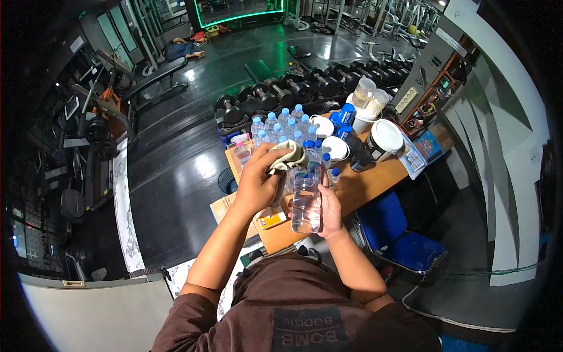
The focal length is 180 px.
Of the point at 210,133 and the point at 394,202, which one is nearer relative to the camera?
the point at 394,202

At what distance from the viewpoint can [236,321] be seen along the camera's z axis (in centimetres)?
22.0

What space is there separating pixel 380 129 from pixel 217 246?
90.0 centimetres

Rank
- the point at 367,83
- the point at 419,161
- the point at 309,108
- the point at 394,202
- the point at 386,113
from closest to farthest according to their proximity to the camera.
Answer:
the point at 367,83
the point at 419,161
the point at 386,113
the point at 394,202
the point at 309,108

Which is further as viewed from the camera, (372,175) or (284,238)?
(372,175)

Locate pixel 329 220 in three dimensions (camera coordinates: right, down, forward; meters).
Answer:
(0.111, 0.079, 0.384)

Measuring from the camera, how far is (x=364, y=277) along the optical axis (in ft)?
1.203

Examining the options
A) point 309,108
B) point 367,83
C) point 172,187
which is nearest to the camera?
point 367,83

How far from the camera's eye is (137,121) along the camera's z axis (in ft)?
6.101

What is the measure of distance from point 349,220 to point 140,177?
7.531 ft

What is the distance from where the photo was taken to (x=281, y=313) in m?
0.249

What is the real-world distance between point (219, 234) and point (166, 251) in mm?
1605

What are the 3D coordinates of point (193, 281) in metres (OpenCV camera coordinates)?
(-0.195, 0.217, 0.331)

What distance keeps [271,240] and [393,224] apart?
99.1 centimetres

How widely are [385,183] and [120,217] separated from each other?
2.660 m

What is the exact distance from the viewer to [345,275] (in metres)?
0.391

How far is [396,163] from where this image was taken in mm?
963

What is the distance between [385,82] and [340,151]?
872 mm

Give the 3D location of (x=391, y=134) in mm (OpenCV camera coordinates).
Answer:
(589, -268, 791)

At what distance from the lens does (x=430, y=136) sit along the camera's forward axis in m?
1.146

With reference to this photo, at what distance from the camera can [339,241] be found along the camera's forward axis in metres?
0.393

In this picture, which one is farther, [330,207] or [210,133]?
[210,133]

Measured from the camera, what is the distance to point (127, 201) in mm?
1601
